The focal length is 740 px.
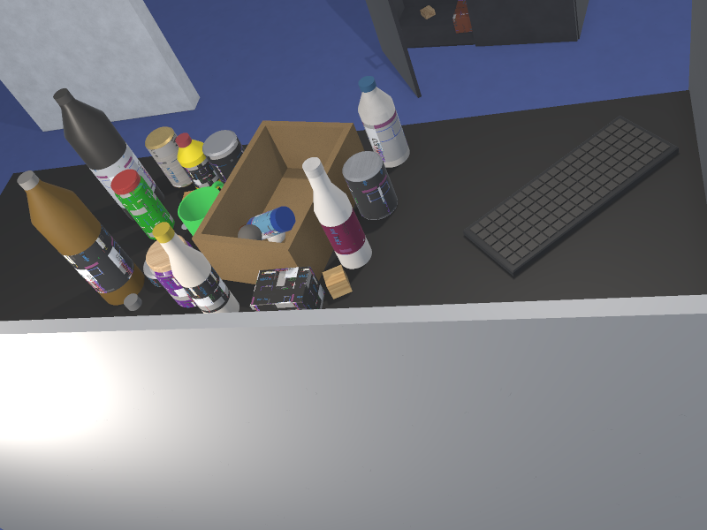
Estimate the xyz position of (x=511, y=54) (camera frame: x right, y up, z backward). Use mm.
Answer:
(550, 735, -2590)

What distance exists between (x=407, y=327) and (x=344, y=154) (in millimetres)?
656

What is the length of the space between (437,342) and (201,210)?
84.0 cm

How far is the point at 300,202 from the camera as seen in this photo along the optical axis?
1.449 m

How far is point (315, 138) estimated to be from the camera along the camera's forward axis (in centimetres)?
141.5

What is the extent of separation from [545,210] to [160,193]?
2.658 feet

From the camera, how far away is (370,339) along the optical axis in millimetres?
779

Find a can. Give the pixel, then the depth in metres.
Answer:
[167, 155], 1.523 metres

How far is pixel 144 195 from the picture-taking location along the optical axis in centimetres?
143.1

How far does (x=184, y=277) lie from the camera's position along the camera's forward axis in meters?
1.215

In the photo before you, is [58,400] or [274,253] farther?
[274,253]

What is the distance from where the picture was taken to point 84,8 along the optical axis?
8.749 ft

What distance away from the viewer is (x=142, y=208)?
1441mm

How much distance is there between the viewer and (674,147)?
123.4 cm

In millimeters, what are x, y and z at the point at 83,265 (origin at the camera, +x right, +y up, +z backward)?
(-487, -1, -1339)

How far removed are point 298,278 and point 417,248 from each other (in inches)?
8.58

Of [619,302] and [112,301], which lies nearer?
[619,302]

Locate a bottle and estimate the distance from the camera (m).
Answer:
[337,217], 1.205 m

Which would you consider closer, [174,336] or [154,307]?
[174,336]
